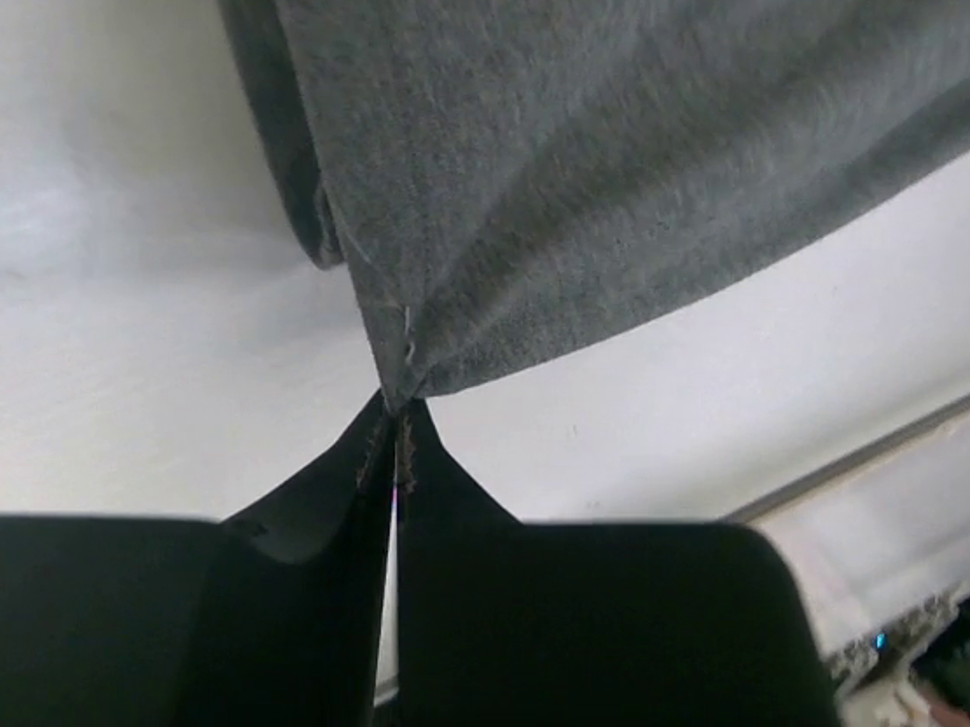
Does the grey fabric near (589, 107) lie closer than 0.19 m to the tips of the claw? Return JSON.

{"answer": true}

